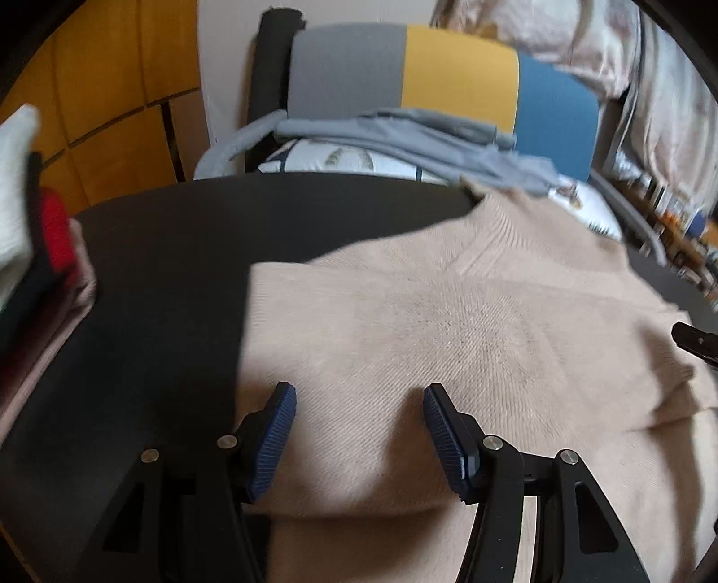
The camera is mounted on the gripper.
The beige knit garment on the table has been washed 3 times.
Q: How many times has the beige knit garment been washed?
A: The beige knit garment has been washed 3 times.
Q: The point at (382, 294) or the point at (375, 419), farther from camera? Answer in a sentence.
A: It would be the point at (382, 294).
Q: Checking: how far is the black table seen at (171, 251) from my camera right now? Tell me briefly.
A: 224 millimetres or so.
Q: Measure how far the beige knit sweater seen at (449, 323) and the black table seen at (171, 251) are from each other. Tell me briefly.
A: About 256 millimetres apart.
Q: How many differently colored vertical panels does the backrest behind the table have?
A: Three panels
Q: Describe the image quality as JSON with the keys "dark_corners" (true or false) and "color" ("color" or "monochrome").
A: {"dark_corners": true, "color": "color"}
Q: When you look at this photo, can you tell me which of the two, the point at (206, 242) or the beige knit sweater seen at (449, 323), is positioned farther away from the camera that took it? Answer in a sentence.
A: That's the point at (206, 242).
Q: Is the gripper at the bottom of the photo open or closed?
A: The gripper is open.
